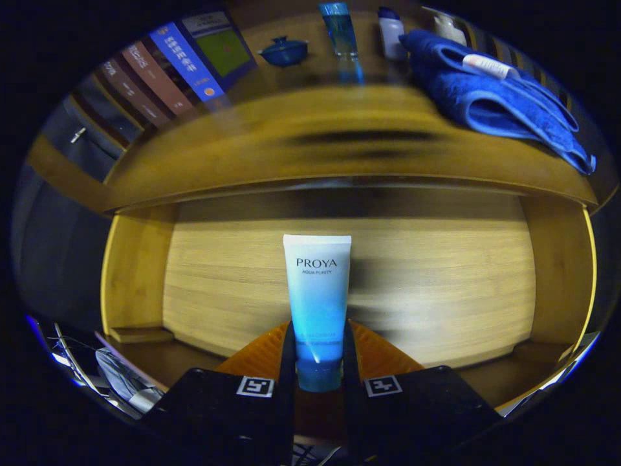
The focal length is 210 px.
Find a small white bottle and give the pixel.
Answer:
[391,32]

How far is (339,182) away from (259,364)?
109 millimetres

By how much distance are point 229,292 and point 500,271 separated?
28.1cm

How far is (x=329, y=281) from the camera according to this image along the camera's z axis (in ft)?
0.323

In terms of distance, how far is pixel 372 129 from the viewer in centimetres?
11.2

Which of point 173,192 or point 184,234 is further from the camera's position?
point 184,234

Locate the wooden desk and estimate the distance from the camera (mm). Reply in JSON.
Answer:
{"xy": [316, 138], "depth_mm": 118}

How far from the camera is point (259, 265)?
0.208 m

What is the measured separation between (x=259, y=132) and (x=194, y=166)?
58mm

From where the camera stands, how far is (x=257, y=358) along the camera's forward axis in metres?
0.082

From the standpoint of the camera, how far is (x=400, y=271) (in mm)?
169

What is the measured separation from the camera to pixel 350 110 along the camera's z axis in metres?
0.124

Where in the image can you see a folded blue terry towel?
(484, 97)

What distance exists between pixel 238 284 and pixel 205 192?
0.406 feet

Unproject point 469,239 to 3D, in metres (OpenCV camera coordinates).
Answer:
(0.151, 0.005, 0.160)

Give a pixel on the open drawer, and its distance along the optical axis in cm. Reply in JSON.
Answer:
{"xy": [458, 285], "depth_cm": 15.0}

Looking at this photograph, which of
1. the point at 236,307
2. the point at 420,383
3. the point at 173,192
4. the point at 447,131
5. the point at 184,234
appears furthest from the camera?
the point at 184,234

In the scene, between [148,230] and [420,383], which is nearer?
[420,383]

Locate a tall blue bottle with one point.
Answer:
[342,32]

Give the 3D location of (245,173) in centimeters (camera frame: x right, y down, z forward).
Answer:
(-4.0, -4.2, 12.0)

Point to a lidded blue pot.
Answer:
[284,52]

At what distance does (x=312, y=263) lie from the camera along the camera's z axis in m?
0.097

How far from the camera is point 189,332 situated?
0.672 ft
